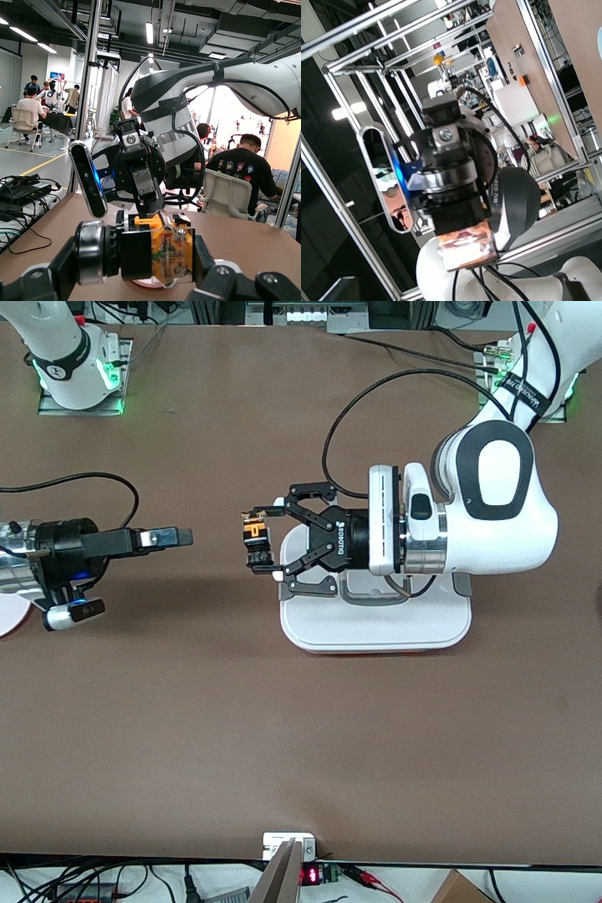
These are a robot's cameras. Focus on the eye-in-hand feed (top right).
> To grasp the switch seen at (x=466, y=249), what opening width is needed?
3.4 centimetres
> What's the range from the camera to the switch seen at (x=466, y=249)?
21.6 centimetres
